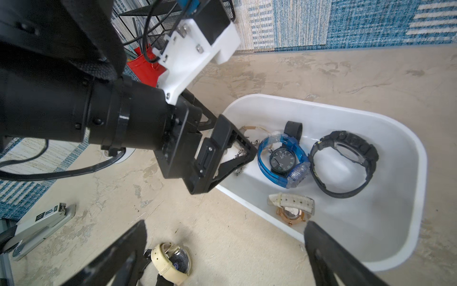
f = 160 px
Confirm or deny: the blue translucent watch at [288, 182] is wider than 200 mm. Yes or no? No
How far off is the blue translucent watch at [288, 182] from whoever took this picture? About 9 in
